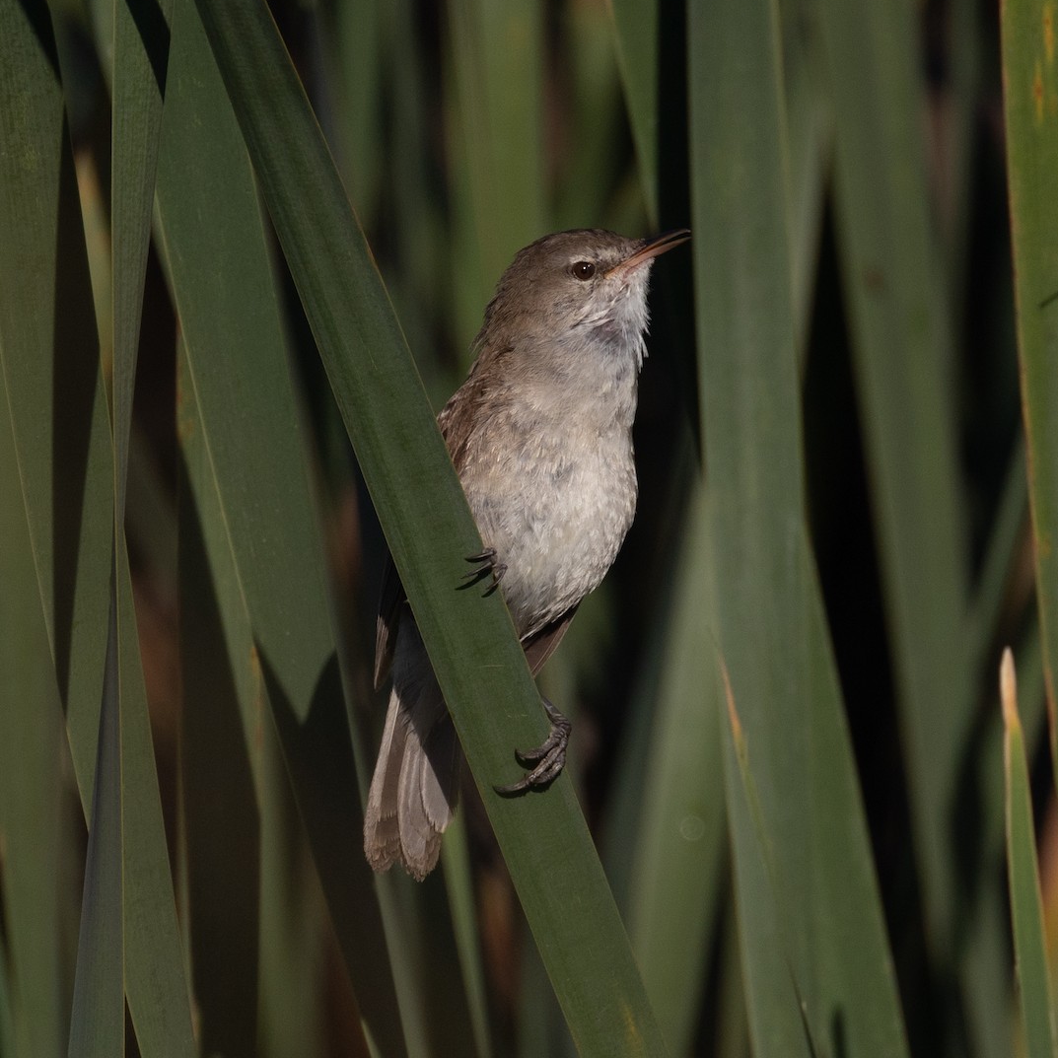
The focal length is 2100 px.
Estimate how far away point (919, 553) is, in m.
0.453
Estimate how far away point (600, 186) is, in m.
0.562
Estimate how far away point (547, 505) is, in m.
0.476
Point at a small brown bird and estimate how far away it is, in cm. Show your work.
Pixel: (522, 503)
Edge pixels: (408, 873), (611, 234)
Size in pixels = √((611 - 408)² + (873 - 234)²) = 670 px
True size ≈ 15.5 cm
Depth = focal length · true size / size in pixels = 2100 · 15.5 / 670 = 48.6 cm
